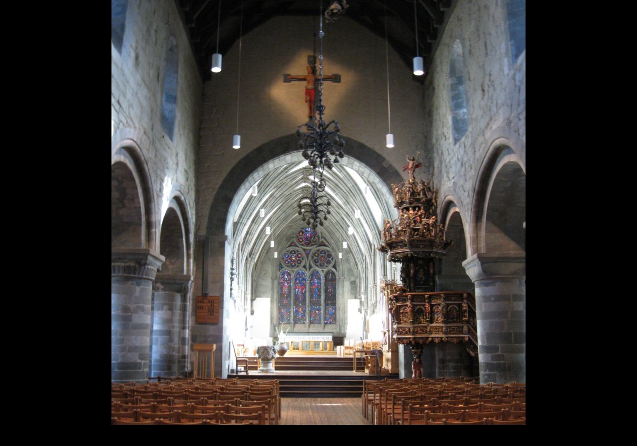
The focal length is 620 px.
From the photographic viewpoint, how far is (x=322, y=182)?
16844mm

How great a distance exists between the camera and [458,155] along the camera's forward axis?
13.6 meters

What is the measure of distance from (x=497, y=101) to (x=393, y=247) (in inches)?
192

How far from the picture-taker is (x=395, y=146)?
17.1 metres

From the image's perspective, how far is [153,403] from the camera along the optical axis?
20.0 ft

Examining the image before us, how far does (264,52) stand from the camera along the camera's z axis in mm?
17625

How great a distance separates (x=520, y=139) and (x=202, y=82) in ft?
34.5

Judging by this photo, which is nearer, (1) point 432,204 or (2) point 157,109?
(2) point 157,109

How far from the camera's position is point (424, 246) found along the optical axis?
1408 centimetres

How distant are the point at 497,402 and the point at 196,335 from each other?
36.1 feet

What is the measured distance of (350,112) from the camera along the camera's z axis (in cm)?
1725

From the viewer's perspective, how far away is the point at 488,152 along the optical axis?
432 inches

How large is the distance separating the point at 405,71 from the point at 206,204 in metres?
6.74

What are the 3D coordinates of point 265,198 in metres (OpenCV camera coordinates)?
(-2.25, -1.05, 26.28)

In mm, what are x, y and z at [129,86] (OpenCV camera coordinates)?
(-3150, -2273, 10312)

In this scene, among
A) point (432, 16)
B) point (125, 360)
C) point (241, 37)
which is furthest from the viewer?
point (241, 37)

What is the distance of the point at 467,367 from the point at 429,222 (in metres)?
3.87

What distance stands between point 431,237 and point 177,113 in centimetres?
654

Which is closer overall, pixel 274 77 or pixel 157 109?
pixel 157 109

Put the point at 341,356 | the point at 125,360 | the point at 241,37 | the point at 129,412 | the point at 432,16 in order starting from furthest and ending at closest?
1. the point at 341,356
2. the point at 241,37
3. the point at 432,16
4. the point at 125,360
5. the point at 129,412

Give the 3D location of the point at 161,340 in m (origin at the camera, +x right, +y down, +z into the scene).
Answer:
(-4.00, 2.99, 15.77)

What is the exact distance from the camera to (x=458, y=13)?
1346 cm

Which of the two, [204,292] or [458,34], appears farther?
[204,292]
